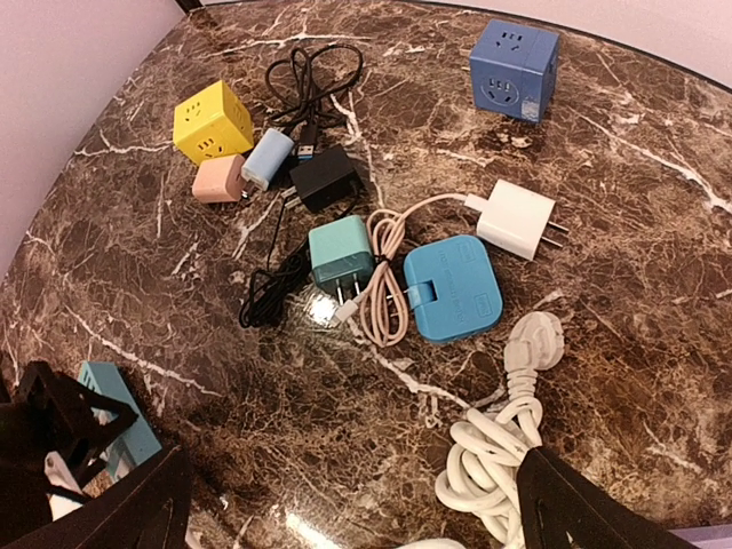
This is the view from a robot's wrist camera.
1. From the camera's spot, on which side of the yellow cube near (212, 122) should I tell someone to look for the blue cube socket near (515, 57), right or left?
(A) left
(B) right
B
2. If the next step is backing off from the yellow cube near (212, 122), which way, right or left in the camera image, should the gripper head?
(A) right
(B) left
A
3. What sign is the blue cube socket's horizontal offset from centre if leftward counts as positive, positive or negative?
(A) negative
(B) positive
A
4. Relative to the blue adapter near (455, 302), which way, left or right in the camera view, is the gripper's sideways misalignment?
(A) right
(B) left
B
